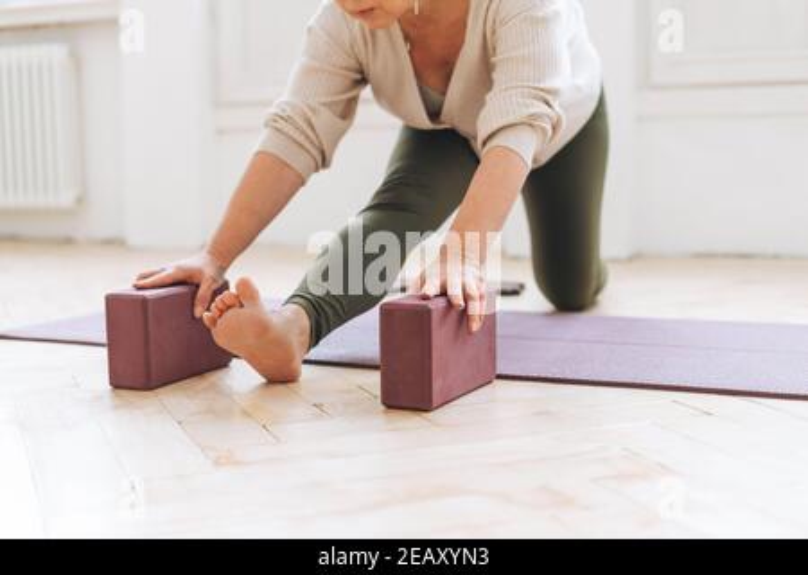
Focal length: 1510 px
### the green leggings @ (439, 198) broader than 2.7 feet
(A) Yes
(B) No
B

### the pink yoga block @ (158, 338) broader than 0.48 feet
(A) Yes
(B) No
A

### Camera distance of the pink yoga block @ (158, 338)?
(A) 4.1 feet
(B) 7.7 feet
B

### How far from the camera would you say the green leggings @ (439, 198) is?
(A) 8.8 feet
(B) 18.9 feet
A

